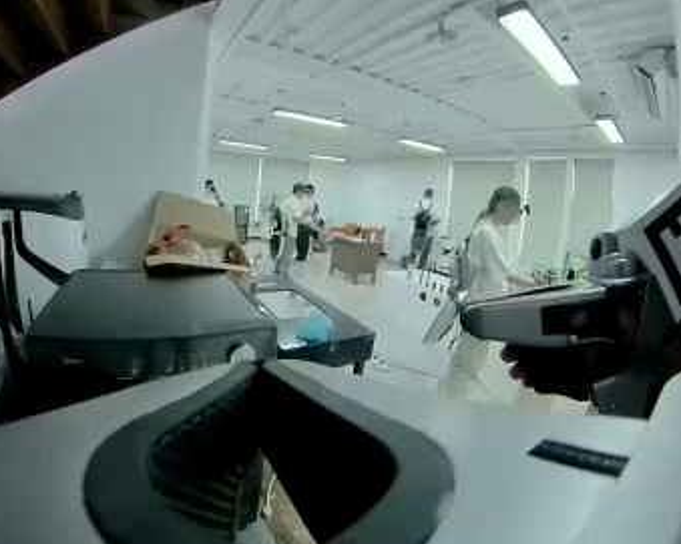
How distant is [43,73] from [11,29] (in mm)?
420

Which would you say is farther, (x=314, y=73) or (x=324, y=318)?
(x=314, y=73)

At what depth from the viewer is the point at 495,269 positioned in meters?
1.997

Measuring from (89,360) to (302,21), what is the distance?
8.715ft

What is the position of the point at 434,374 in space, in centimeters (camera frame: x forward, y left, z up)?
(276.9, -84.7, -90.4)

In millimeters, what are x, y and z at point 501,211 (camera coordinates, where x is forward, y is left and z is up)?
(2023, -1091, 368)

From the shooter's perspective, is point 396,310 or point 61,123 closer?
point 61,123

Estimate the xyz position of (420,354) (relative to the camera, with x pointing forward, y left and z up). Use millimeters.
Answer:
(3097, -796, -807)

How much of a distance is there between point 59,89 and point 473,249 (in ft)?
9.215

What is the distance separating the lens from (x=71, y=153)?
3.999 feet

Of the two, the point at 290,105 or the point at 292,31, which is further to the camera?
the point at 290,105

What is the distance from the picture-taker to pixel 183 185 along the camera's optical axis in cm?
176.1

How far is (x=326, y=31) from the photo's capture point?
2113 millimetres

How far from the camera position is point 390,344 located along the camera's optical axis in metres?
3.263

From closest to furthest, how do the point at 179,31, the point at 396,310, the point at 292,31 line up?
1. the point at 179,31
2. the point at 292,31
3. the point at 396,310

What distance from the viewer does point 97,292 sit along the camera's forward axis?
0.705 m

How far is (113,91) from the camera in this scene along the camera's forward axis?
1.258 m

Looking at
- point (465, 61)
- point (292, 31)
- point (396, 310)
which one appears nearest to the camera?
point (292, 31)

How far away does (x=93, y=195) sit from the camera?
4.542ft

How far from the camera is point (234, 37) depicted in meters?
1.742

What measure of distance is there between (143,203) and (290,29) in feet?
6.292

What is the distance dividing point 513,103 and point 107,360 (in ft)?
15.398

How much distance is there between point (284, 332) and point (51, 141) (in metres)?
1.729
